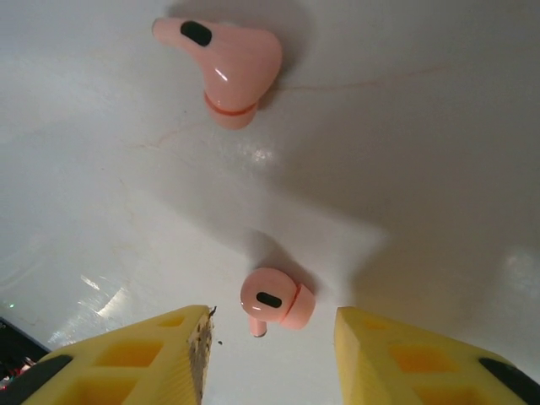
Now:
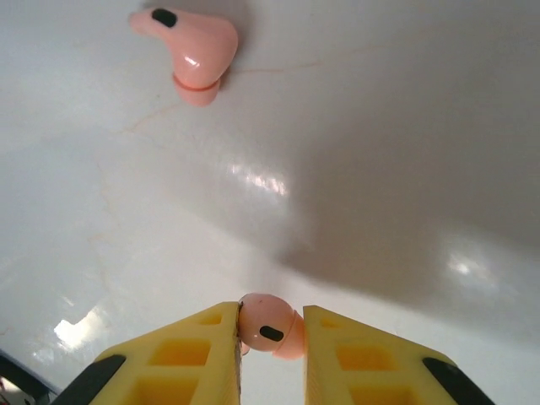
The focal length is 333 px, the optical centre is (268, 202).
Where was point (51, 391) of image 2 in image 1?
hidden
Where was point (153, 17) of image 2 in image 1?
[182, 32]
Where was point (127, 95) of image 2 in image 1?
[150, 108]
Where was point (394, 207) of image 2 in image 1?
[454, 246]
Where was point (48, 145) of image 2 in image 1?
[67, 154]
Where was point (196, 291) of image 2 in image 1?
[224, 307]
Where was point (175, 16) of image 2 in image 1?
[209, 33]
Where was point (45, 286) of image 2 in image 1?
[71, 286]
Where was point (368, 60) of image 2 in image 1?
[439, 83]
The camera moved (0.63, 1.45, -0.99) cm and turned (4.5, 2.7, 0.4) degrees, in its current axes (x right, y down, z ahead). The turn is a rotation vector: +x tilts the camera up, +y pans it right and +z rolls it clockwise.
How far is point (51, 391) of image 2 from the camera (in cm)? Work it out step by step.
Match in image 1: hidden, so can't triangulate
Estimated depth ≈ 25.6 cm
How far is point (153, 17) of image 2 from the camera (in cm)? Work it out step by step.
Match in image 1: (182, 32)
Lens distortion: small
Corrected for the turn = (182, 32) rotated by (-4.5, -2.7, -0.4) degrees = (167, 62)
Disparity in y = 62 - 17 = 45 px
Pixels from centre = 62 - 202 = -140 px
Depth = (focal length * move down - pixels from centre * move ahead) / disparity = (333 * 1.45 - (-140) * (-0.99)) / 45 = (482.85 - 138.6) / 45 = 344.25 / 45 = 7.7 cm
